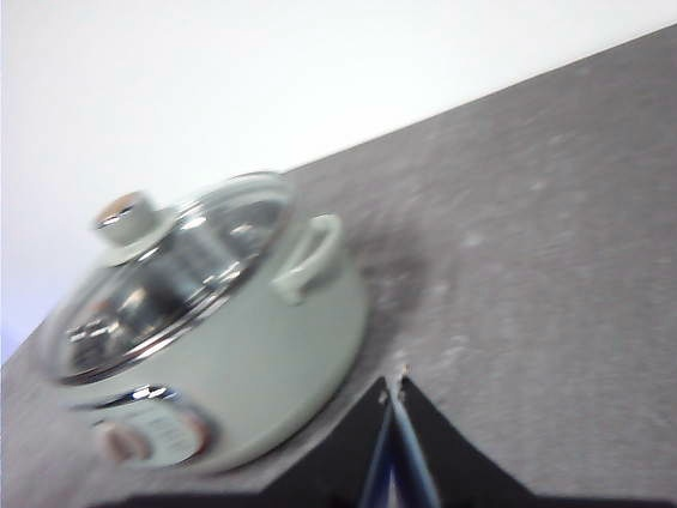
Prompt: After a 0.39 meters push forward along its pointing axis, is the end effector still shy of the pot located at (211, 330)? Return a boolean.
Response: False

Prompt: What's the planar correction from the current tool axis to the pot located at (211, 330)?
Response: 0.114 meters left, 0.077 meters down

